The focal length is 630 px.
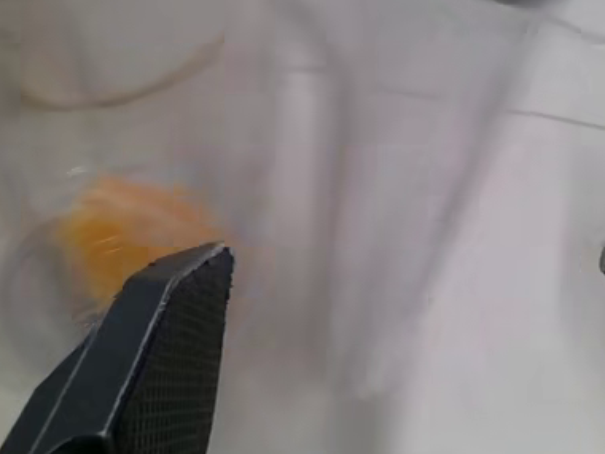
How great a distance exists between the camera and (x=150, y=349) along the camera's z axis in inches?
2.58

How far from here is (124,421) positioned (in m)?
0.059

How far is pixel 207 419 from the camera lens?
86mm

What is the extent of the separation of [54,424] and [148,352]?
0.011 m

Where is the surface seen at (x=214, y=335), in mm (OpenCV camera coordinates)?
(-13, 16, 91)

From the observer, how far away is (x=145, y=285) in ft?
0.245

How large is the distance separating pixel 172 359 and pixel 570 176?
0.885ft

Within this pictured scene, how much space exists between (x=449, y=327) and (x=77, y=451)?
0.635 ft

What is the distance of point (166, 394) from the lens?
6.9 cm

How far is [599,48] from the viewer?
1.203ft

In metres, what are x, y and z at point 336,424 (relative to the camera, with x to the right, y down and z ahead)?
(0.011, 0.065, 0.205)

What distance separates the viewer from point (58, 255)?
9.45 inches

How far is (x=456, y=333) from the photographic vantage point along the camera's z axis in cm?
23.1

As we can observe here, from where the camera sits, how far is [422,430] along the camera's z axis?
8.11 inches

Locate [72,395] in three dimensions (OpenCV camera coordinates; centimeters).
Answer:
(-2.2, 1.6, 6.0)
